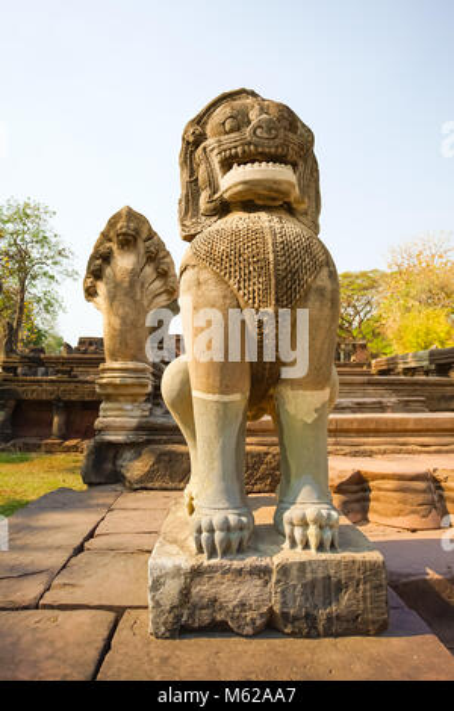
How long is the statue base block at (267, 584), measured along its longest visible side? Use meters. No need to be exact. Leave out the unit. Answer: 0.7
